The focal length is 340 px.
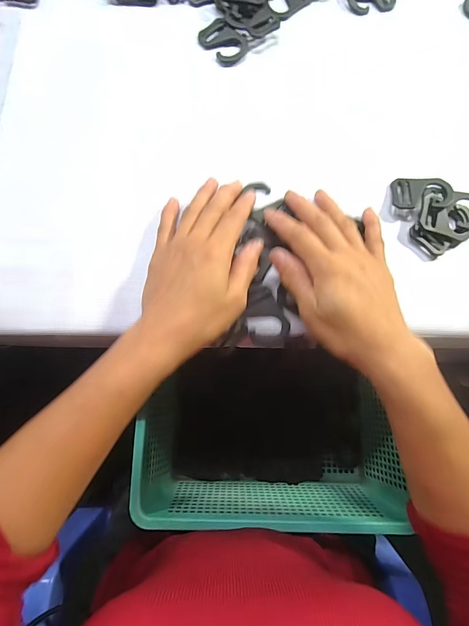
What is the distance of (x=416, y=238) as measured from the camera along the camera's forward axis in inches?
11.44

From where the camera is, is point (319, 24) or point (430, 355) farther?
point (319, 24)

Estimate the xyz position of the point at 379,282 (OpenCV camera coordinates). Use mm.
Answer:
(106, -22, 245)

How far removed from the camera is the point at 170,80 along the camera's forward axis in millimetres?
334

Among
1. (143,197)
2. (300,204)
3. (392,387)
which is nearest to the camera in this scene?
(392,387)

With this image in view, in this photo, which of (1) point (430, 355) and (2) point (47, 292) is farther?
(2) point (47, 292)

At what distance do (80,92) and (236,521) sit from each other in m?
0.449

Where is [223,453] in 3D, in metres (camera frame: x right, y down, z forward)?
(-0.014, 0.184, 0.439)

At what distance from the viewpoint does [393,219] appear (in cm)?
29.7

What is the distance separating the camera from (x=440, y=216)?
0.943ft

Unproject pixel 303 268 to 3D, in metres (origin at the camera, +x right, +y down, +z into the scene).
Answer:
(0.052, -0.034, 0.255)

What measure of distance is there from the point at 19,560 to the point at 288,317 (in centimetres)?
24.3

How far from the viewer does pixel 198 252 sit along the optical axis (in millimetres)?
239

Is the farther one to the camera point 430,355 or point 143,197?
point 143,197

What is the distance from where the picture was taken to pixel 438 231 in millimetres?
283

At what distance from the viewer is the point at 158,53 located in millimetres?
336

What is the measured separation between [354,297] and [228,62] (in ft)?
0.897

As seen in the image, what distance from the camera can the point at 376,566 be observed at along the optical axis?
0.425 m

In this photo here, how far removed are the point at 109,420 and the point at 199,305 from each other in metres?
0.096

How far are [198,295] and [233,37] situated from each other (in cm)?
28.2

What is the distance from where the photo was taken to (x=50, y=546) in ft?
0.779

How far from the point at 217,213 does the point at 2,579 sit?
276 mm

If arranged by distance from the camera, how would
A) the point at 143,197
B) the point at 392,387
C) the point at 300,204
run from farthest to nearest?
1. the point at 143,197
2. the point at 300,204
3. the point at 392,387
